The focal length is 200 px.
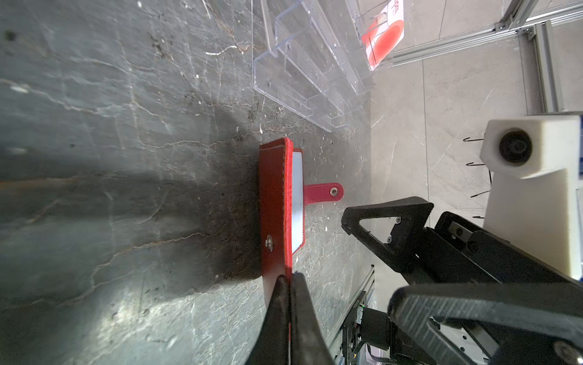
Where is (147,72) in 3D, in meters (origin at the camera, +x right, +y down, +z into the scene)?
(-0.071, -0.046, 0.100)

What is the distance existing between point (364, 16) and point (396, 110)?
2.189ft

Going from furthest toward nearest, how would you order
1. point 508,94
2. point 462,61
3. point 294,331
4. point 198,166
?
1. point 462,61
2. point 508,94
3. point 198,166
4. point 294,331

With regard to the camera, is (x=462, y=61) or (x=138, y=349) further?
(x=462, y=61)

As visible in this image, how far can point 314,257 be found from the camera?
0.272 meters

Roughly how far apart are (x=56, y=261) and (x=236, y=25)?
6.39 inches

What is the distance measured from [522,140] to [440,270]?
4.10 inches

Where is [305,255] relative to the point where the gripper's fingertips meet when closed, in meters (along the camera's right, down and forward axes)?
(0.018, 0.043, 0.155)

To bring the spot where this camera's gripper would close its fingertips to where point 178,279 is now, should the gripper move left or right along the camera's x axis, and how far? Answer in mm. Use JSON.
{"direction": "left", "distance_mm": 61}

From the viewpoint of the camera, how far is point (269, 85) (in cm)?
18.7

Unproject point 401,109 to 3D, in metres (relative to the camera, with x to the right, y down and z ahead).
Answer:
(0.418, -0.225, 0.774)

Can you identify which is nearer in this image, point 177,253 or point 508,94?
point 177,253

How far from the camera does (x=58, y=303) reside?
0.073 meters

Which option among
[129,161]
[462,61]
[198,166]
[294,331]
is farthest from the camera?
[462,61]

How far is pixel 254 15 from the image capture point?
174 mm

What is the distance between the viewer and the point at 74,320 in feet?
0.251

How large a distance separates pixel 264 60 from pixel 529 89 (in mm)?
860

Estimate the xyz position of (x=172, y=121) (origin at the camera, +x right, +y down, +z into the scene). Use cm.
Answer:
(-6.4, -2.6, 11.0)

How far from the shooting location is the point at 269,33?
19.2 centimetres

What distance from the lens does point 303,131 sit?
0.254 meters

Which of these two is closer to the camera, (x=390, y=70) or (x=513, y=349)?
(x=513, y=349)

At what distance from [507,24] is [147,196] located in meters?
0.990

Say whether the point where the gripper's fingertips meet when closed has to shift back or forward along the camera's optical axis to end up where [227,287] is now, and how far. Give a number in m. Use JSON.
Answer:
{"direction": "forward", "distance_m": 0.046}

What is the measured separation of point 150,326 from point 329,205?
10.45 inches

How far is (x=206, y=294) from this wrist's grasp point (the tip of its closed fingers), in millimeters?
63

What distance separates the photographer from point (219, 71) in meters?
0.139

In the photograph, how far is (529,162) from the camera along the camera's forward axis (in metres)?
0.116
